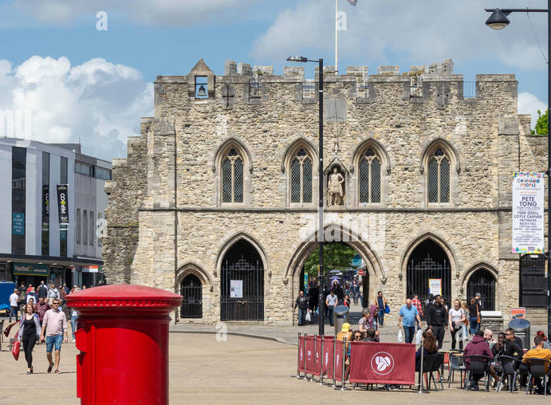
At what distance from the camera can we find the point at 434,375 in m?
28.2

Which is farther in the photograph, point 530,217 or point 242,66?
point 242,66

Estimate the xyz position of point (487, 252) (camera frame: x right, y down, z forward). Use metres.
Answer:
(8.96, 2.10, 52.91)

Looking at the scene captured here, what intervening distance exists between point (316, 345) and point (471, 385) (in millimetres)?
3169

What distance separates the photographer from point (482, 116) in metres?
53.8

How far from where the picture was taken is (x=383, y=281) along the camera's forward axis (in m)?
53.4

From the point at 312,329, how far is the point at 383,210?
6.37m

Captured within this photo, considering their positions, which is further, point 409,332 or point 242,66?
point 242,66

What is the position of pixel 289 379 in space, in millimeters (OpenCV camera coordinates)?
(273, 3605, 25638)

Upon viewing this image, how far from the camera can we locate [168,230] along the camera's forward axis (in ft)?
178

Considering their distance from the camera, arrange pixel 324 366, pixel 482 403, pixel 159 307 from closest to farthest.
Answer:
pixel 159 307
pixel 482 403
pixel 324 366

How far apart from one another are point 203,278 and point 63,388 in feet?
104

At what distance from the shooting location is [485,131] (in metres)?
53.7

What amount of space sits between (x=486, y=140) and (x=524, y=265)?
5.85 m

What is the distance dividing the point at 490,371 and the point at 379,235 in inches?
1166

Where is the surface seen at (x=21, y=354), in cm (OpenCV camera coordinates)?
(-719, 431, 3595)

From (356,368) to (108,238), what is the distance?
35.8 metres

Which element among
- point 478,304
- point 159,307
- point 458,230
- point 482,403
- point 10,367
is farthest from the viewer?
point 458,230

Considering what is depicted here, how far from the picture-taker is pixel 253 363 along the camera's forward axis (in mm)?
30179

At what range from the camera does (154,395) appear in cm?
676

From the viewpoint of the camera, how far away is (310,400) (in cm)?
2050

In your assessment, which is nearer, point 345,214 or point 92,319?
point 92,319

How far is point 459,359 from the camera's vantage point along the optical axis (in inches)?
993
